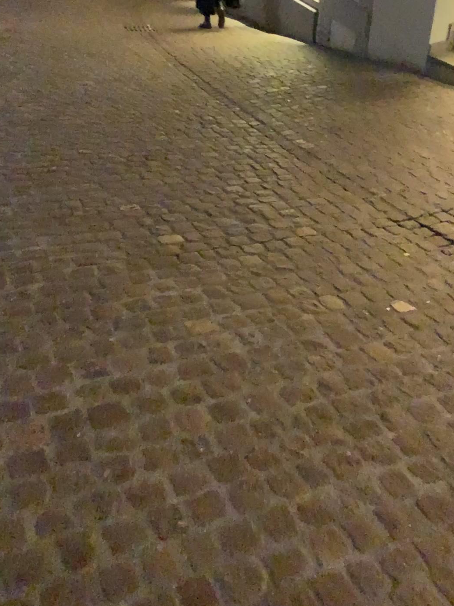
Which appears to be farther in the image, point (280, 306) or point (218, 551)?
point (280, 306)

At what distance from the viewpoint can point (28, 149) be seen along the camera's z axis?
3934mm

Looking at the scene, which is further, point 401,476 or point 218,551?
point 401,476

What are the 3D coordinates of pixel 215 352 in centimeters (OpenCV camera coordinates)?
(-4, 16, 224)

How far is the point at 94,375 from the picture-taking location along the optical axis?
2.10m

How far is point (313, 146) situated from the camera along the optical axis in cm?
419

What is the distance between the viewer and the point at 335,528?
163 cm

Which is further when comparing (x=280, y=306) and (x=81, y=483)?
(x=280, y=306)

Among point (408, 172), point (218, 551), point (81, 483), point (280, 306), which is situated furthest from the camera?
point (408, 172)

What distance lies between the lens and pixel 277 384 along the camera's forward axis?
2094 mm

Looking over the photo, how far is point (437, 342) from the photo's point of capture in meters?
2.34

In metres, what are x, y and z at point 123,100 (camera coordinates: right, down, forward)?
(-0.73, -1.42, 4.83)

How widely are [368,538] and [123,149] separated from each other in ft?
9.71

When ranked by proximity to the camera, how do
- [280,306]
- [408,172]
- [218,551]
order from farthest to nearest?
[408,172] → [280,306] → [218,551]

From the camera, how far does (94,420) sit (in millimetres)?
1920

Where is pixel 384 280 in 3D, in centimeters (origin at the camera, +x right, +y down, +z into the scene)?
(63, -9, 273)

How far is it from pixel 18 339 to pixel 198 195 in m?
1.48

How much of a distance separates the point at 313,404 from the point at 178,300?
0.73 m

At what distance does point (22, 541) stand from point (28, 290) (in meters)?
1.15

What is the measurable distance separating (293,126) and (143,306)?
2.45 metres

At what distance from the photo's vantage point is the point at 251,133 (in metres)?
4.38

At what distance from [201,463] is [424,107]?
3.80 meters

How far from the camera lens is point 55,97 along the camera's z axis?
4789 millimetres
